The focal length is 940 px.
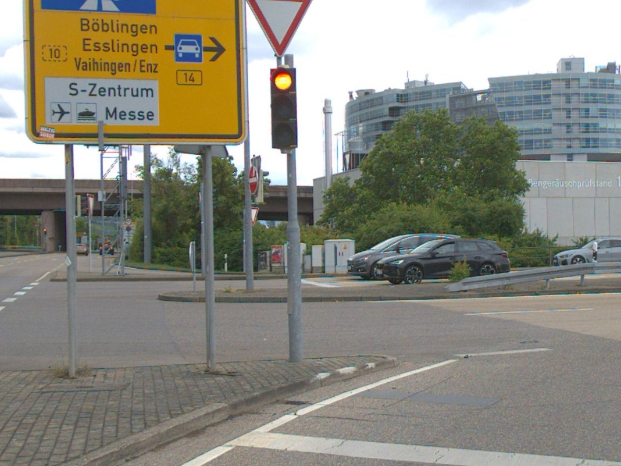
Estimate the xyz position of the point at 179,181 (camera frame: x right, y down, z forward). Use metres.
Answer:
(-8.89, -3.36, 65.47)

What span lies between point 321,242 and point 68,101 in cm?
4458

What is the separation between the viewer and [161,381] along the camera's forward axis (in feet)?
31.9

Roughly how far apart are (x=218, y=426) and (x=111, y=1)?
478 cm

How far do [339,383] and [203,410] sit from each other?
255cm

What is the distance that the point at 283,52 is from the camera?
37.4 feet

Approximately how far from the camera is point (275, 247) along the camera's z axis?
5296 cm

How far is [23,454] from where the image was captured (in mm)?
6232

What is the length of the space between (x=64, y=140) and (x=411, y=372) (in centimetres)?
454

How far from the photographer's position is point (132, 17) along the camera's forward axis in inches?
401

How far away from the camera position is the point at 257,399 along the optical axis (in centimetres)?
837

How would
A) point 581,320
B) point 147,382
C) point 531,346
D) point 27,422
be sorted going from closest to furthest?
point 27,422 → point 147,382 → point 531,346 → point 581,320

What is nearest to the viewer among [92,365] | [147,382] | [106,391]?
[106,391]

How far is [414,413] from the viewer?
8074mm

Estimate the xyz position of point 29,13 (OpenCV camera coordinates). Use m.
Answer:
(-2.88, -2.17, 10.05)

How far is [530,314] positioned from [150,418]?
42.4ft

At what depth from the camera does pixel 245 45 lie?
1048cm

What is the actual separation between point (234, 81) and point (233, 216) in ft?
156

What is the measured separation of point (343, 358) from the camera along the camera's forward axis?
11.8 metres

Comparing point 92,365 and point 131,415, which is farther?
point 92,365

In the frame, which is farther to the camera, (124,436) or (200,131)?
(200,131)

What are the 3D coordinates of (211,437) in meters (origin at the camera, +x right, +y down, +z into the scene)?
(-0.76, 1.50, 7.33)

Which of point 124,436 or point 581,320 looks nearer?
point 124,436
